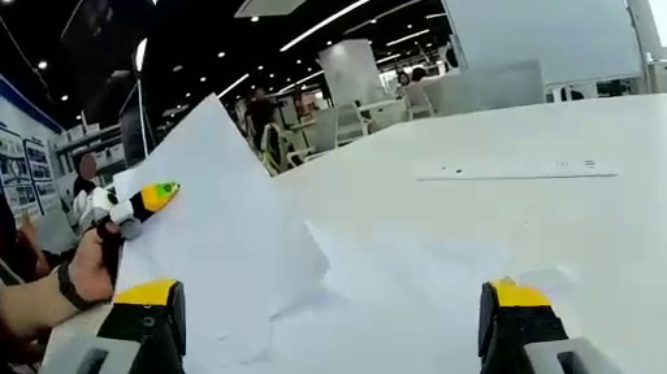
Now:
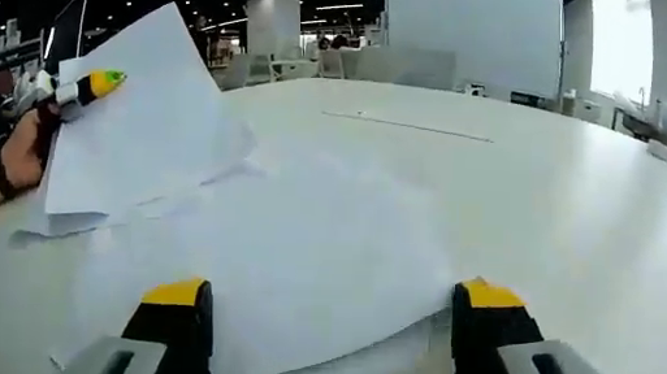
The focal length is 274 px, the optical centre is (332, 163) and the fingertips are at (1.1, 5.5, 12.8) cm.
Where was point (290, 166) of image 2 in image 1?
[375, 275]
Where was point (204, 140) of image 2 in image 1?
[270, 263]
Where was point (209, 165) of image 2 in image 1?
[280, 293]
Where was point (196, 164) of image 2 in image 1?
[265, 291]
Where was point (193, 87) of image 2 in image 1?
[250, 192]
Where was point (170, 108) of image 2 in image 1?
[229, 224]
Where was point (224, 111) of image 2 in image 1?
[287, 216]
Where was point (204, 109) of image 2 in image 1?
[266, 218]
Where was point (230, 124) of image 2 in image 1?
[296, 232]
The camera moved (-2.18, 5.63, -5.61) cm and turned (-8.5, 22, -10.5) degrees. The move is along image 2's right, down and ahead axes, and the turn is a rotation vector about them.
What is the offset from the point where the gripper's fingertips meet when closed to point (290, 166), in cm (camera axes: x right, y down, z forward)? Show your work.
Same point in image 1: (375, 275)
Lens distortion: too large to triangulate
Depth by eye ≈ 26.4 cm
Right of the camera = (x − centre x) × depth / focal length = (290 − 332) × 26.4 / 274 = -4.0 cm
Down from the camera = (y − centre y) × depth / focal length = (166 − 163) × 26.4 / 274 = 0.3 cm
From the fingertips = (right, down, depth) − fingertips = (-4.0, 0.3, 26.4) − (1.1, 5.5, 12.8) = (-5.1, -5.2, 13.6) cm
Is that point where the fingertips would close? no
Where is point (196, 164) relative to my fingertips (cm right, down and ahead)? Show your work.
Same point in image 1: (265, 291)
Lens distortion: large, but it has little effect on this depth
Without the rotation = (265, 291) rotated by (8.5, -22, 10.5) degrees = (120, 238)
Shift in x = 120 − 196 = -76 px
Pixels from centre = 120 − 332 = -212 px
Depth = (focal length × move right − pixels from centre × move ahead) / shift = (274 × (-2.18) − (-212) × (-5.61)) / (-76) = (-597.32 − 1189.32) / (-76) = -1786.64 / (-76) = 23.5 cm
Right of the camera ≈ -12.6 cm
Down from the camera ≈ 0.1 cm
From the fingertips = (right, down, depth) − fingertips = (-12.6, 0.1, 23.5) − (1.1, 5.5, 12.8) = (-13.7, -5.4, 10.7) cm
Is that point where the fingertips would close? no
